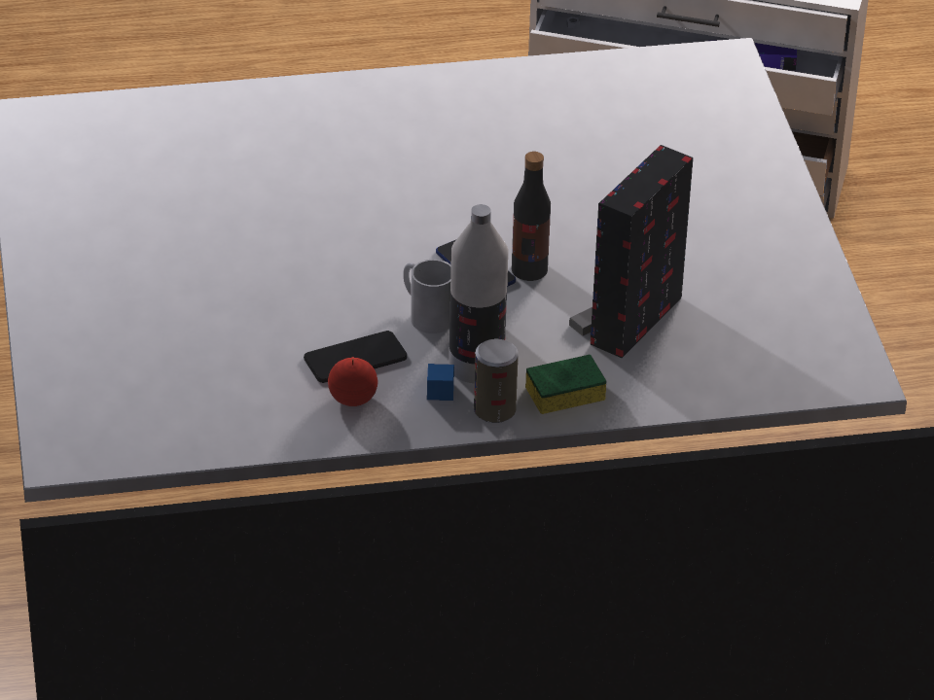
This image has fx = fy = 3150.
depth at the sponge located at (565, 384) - 16 ft
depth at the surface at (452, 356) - 16 ft
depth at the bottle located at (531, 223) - 17 ft
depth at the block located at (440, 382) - 16 ft
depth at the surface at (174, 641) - 15 ft
